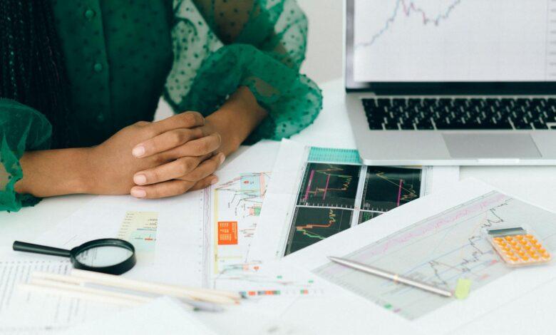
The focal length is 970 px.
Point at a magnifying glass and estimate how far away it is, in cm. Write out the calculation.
Pixel: (90, 254)
Endpoints: (13, 247), (136, 260)
Size in the image = √((136 - 13)² + (260 - 247)²) = 124 px
Actual size ≈ 13.5 cm
Distance from the camera = focal length × actual size / size in the image = 970 × 13.5 / 124 = 105.6 cm
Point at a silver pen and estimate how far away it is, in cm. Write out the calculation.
Pixel: (389, 276)
Endpoints: (328, 257), (450, 294)
Size in the image = √((450 - 328)² + (294 - 257)²) = 127 px
Actual size ≈ 13.5 cm
Distance from the camera = focal length × actual size / size in the image = 970 × 13.5 / 127 = 103.1 cm
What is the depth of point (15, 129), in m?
1.183
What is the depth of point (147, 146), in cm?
119.7
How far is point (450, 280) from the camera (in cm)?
101.8
